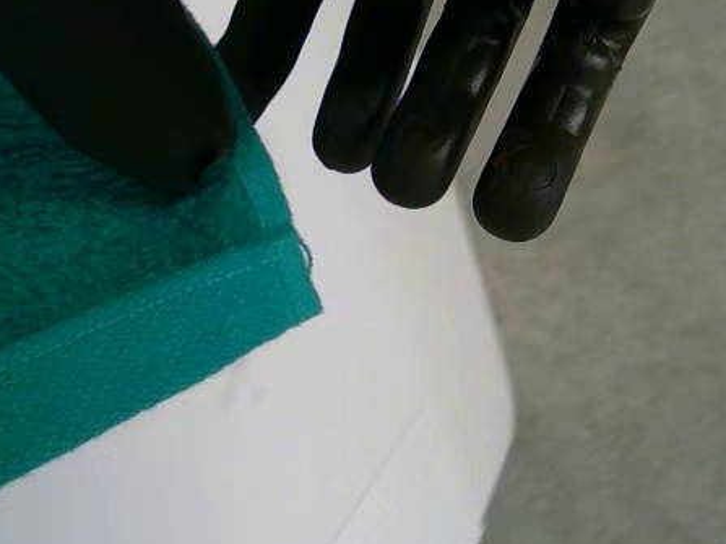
Tell me whether the surface at (275,453) is closer to the camera than the surface at (661,405).
A: No B: Yes
B
Camera distance of the surface at (530,62)?
A: 22.2 in B: 32.8 in
A
the surface at (708,486) further than 10 in from cam
A: Yes B: No
A
